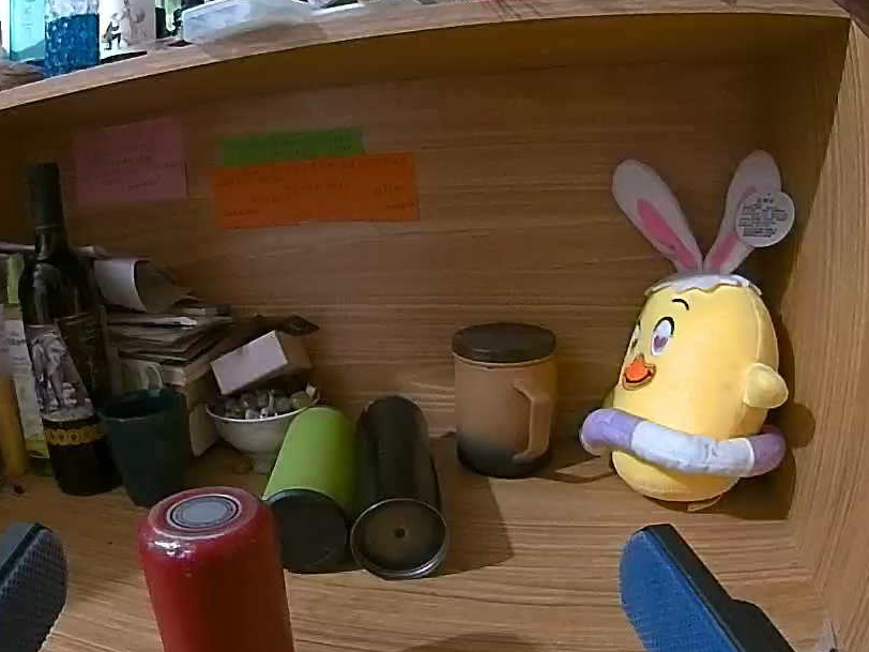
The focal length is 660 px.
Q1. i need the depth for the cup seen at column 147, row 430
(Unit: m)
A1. 0.511

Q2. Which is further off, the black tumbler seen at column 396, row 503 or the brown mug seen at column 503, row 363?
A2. brown mug

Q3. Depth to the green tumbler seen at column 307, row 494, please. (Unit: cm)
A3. 42.4

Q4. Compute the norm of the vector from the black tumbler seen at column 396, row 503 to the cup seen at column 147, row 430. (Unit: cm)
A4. 21.6

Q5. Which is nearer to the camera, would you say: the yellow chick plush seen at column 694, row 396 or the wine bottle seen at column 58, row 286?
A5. yellow chick plush

